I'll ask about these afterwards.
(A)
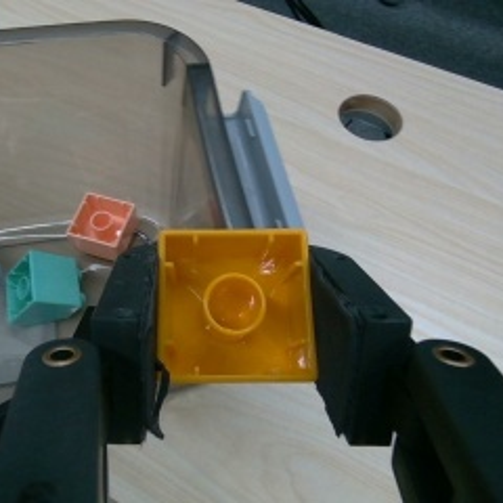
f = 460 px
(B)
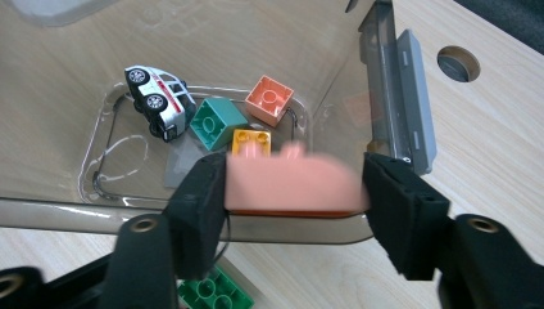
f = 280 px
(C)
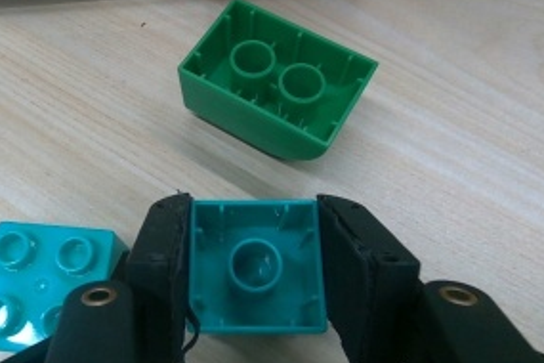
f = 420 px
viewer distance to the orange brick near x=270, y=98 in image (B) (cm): 24.7
